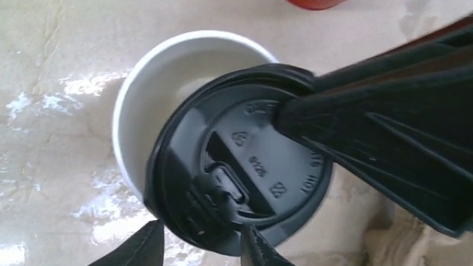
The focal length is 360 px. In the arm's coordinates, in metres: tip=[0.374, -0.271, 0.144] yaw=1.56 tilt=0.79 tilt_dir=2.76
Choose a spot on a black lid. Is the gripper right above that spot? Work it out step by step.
Black lid: at (224, 172)
Going straight down, the gripper lands at: (196, 225)
Error right in the picture ≈ 0.013 m
Error up in the picture ≈ 0.022 m
Picture right, in the arm's axes = (cos(yaw), sin(yaw)) = (cos(1.56), sin(1.56)) = (0.011, 1.000)
Picture up, in the arm's axes = (-sin(yaw), cos(yaw)) = (-1.000, 0.011)
Move = error right × picture right + error up × picture up = 0.013 × (0.011, 1.000) + 0.022 × (-1.000, 0.011) = (-0.022, 0.013) m
Goal = tip + move = (0.374, -0.271) + (-0.022, 0.013) = (0.352, -0.258) m
Distance to move = √((-0.022)² + 0.013²) = 0.026 m
Lined up (within 0.02 m)? 0.026 ≥ 0.02, so no
